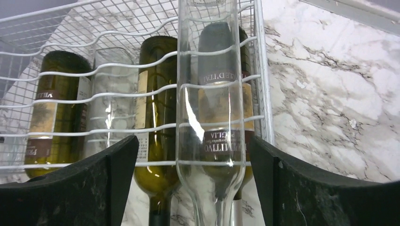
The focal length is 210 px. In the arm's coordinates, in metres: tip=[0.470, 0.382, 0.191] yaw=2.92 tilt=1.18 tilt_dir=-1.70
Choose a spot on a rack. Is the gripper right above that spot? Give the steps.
Rack: at (94, 19)
Spot straight below the gripper: (223, 159)
Error right in the image ≈ -0.264 m
Error up in the image ≈ 0.299 m
Image right, in the arm's axes = (cos(yaw), sin(yaw)) = (cos(2.92), sin(2.92)) = (-0.976, 0.220)
Image up, in the arm's axes = (-sin(yaw), cos(yaw)) = (-0.220, -0.976)
Move = error right · image right + error up · image up = -0.264 · (-0.976, 0.220) + 0.299 · (-0.220, -0.976) = (0.192, -0.350) m
Goal = tip + move = (0.470, 0.382) + (0.192, -0.350) = (0.662, 0.032) m
Distance to move = √(0.192² + (-0.350)²) = 0.399 m
Lined up (within 0.02 m)? 0.399 ≥ 0.02, so no
